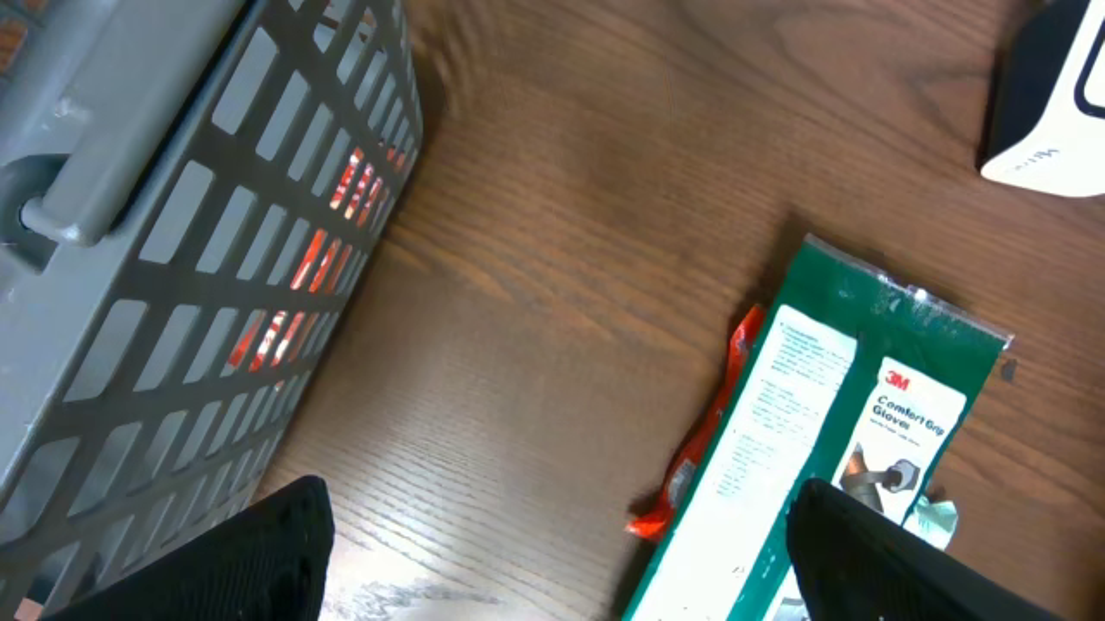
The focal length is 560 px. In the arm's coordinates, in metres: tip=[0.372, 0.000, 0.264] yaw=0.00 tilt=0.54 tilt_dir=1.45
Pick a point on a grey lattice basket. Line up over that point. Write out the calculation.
Grey lattice basket: pixel (182, 273)
Spot straight below the gripper: (525, 396)
Error right in the picture ≈ -0.095 m
Error up in the picture ≈ 0.048 m
Picture right, in the arm's axes = (cos(yaw), sin(yaw)) = (cos(0.00), sin(0.00)) = (1.000, 0.000)
Picture up, in the arm's axes = (-sin(yaw), cos(yaw)) = (0.000, 1.000)
Move = error right * picture right + error up * picture up = -0.095 * (1.000, 0.000) + 0.048 * (0.000, 1.000) = (-0.095, 0.048) m
Goal = tip + move = (0.372, 0.000) + (-0.095, 0.048) = (0.277, 0.048) m
Distance to move = sqrt((-0.095)^2 + 0.048^2) = 0.106 m
Lined up already (within 0.02 m)? 0.106 >= 0.02, so no
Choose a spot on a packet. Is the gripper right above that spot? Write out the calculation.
Packet: pixel (872, 361)
Spot straight below the gripper: (525, 396)
Error right in the picture ≈ 0.204 m
Error up in the picture ≈ 0.025 m
Picture right, in the arm's axes = (cos(yaw), sin(yaw)) = (cos(0.00), sin(0.00)) = (1.000, 0.000)
Picture up, in the arm's axes = (-sin(yaw), cos(yaw)) = (0.000, 1.000)
Move = error right * picture right + error up * picture up = 0.204 * (1.000, 0.000) + 0.025 * (0.000, 1.000) = (0.204, 0.025) m
Goal = tip + move = (0.372, 0.000) + (0.204, 0.025) = (0.576, 0.025) m
Distance to move = sqrt(0.204^2 + 0.025^2) = 0.206 m
Lined up (within 0.02 m)? 0.206 >= 0.02, so no
